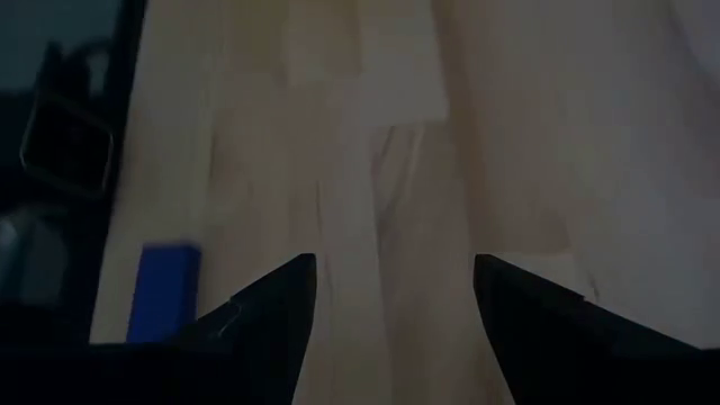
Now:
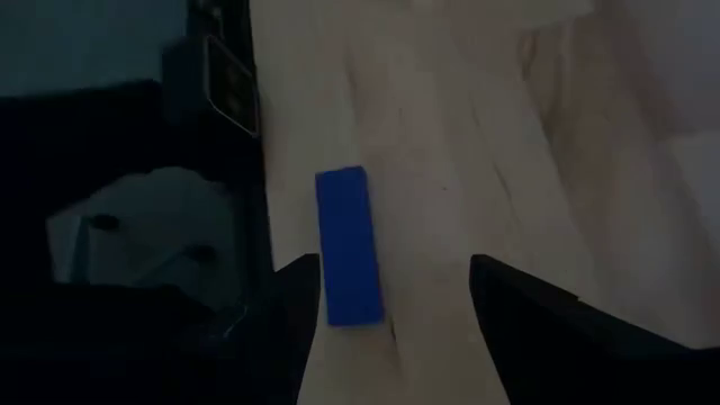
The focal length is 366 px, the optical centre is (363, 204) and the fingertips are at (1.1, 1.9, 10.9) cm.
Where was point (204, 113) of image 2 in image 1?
[15, 172]
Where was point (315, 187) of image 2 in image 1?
[139, 263]
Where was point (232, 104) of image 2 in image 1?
[67, 161]
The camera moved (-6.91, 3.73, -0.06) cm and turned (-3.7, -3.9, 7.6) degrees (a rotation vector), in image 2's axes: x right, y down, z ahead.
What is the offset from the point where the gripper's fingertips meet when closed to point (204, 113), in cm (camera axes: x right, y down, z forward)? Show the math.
In image 1: (15, 172)
Lens distortion: small
Corrected for the turn = (15, 172) rotated by (3.7, 3.9, -7.6) degrees = (56, 193)
Shift in x = 56 − 204 = -148 px
Pixels from centre = 56 − 363 = -307 px
Depth = (focal length × move right − pixels from centre × move ahead) / shift = (366 × (-6.91) − (-307) × (-0.06)) / (-148) = (-2529.06 − 18.42) / (-148) = -2547.48 / (-148) = 17.2 cm
Right of the camera = (x − centre x) × depth / focal length = (204 − 363) × 17.2 / 366 = -7.5 cm
Down from the camera = (y − centre y) × depth / focal length = (113 − 204) × 17.2 / 366 = -4.3 cm
From the fingertips = (right, down, depth) − fingertips = (-7.5, -4.3, 17.2) − (1.1, 1.9, 10.9) = (-8.6, -6.2, 6.3) cm
Is that point where the fingertips would close? no
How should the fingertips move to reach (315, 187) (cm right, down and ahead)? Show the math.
In image 1: (139, 263)
Lens distortion: small
Corrected for the turn = (139, 263) rotated by (3.7, 3.9, -7.6) degrees = (182, 263)
Shift in x = 182 − 315 = -133 px
Pixels from centre = 182 − 363 = -181 px
Depth = (focal length × move right − pixels from centre × move ahead) / shift = (366 × (-6.91) − (-181) × (-0.06)) / (-133) = (-2529.06 − 10.86) / (-133) = -2539.92 / (-133) = 19.1 cm
Right of the camera = (x − centre x) × depth / focal length = (315 − 363) × 19.1 / 366 = -2.5 cm
Down from the camera = (y − centre y) × depth / focal length = (187 − 204) × 19.1 / 366 = -0.9 cm
From the fingertips = (right, down, depth) − fingertips = (-2.5, -0.9, 19.1) − (1.1, 1.9, 10.9) = (-3.6, -2.8, 8.2) cm
Is that point where the fingertips would close? no
